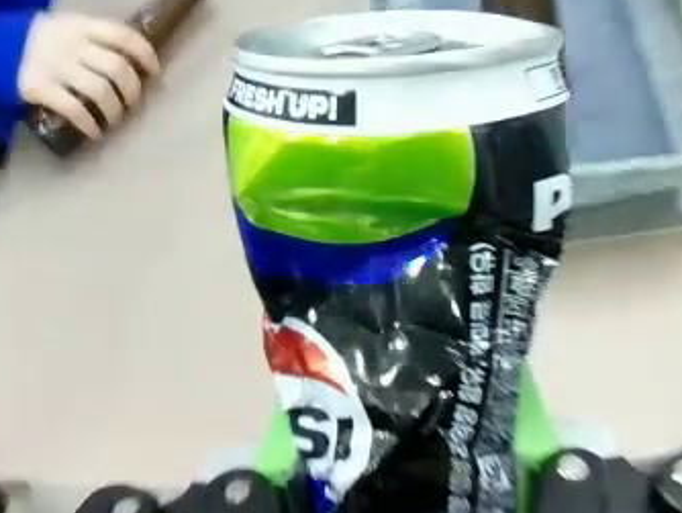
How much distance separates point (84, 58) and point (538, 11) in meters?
0.321

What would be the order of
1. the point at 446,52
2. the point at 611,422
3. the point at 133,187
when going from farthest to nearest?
1. the point at 133,187
2. the point at 611,422
3. the point at 446,52

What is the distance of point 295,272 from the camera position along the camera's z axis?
0.109 meters

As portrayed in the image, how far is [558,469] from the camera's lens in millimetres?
108

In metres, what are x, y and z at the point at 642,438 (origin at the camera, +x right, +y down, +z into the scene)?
(0.166, 0.101, 0.378)

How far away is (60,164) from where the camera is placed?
0.552 metres

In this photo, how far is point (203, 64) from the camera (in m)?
0.562

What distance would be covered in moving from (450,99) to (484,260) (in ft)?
0.078

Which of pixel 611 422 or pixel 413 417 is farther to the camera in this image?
pixel 611 422

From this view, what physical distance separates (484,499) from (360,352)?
0.109ft

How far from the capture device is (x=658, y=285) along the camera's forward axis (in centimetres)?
41.3

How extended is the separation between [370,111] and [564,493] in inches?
2.42

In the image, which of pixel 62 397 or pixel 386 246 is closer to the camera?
pixel 386 246

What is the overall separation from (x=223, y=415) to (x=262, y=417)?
2.5 centimetres

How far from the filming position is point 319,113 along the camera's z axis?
0.098 metres

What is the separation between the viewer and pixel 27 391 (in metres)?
0.474

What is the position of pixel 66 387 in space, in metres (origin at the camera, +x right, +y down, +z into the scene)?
(-0.182, 0.090, 0.469)

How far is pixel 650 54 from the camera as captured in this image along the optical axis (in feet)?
1.551

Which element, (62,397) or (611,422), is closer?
(611,422)

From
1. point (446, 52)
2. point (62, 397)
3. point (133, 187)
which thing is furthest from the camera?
point (133, 187)

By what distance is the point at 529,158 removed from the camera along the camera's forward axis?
0.101 m

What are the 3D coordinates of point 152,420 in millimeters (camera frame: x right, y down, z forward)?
(-117, 104, 447)

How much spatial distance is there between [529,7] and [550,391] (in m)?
0.245
